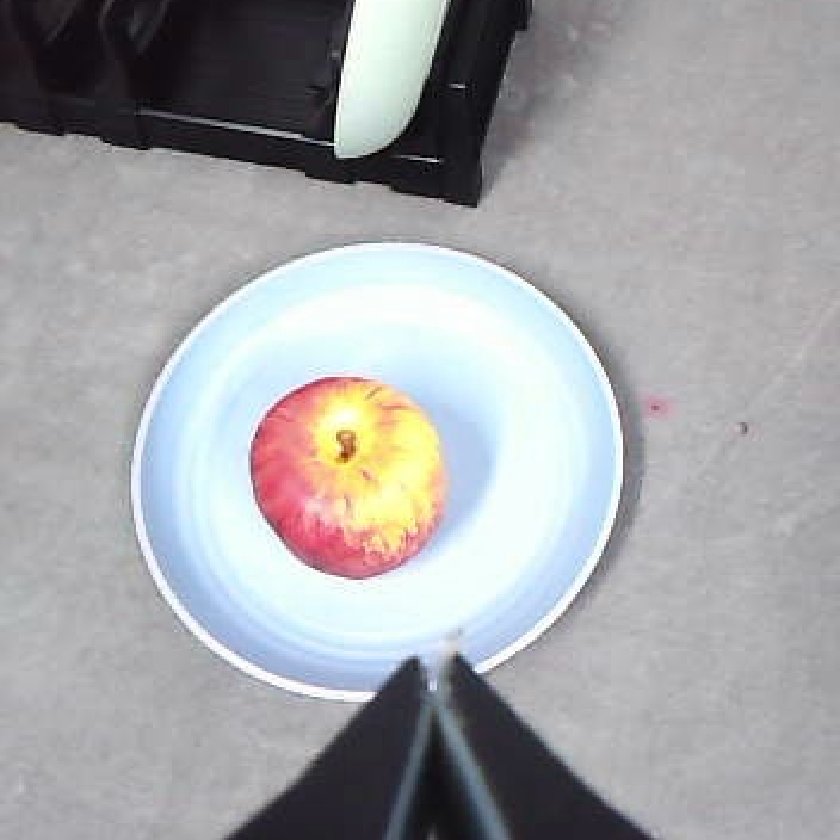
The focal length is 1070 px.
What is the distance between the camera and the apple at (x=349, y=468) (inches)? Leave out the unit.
15.0

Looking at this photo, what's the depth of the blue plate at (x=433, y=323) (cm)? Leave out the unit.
47.7

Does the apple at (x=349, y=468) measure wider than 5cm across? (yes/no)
yes

